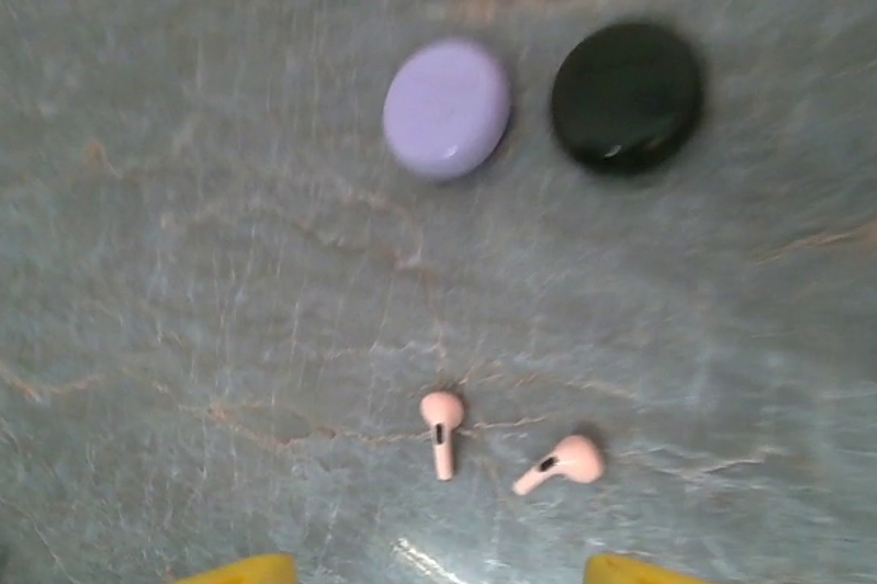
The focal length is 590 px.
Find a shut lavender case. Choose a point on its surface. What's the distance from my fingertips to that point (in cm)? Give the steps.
Where the fingertips would meet: at (439, 580), depth ≈ 9.3 cm
Shut lavender case: at (448, 106), depth ≈ 21.3 cm
Forward = object depth - fingertip depth = 21.3 - 9.3 = 12.0 cm
Right of the fingertips ≈ 0.4 cm
Down from the fingertips ≈ -12.6 cm
Total distance = sqrt(forward^2 + right^2 + down^2) = sqrt(12.0^2 + 0.4^2 + (-12.6)^2) = 17.4 cm
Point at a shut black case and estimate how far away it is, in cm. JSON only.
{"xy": [628, 96], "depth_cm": 18.3}
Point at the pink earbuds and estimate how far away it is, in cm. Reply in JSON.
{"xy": [442, 431], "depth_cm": 21.8}
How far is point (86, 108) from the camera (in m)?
0.343
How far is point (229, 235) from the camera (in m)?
0.285
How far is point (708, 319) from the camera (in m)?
0.188
